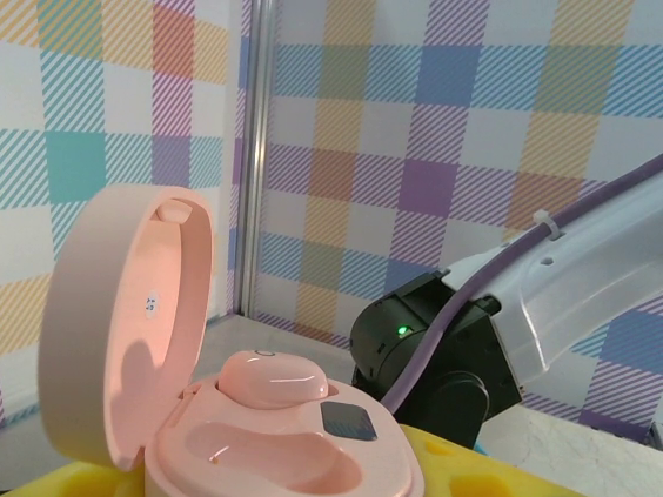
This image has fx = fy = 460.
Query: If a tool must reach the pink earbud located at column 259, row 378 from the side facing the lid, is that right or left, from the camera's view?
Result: left
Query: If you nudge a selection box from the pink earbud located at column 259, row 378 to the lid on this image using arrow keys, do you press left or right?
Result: left
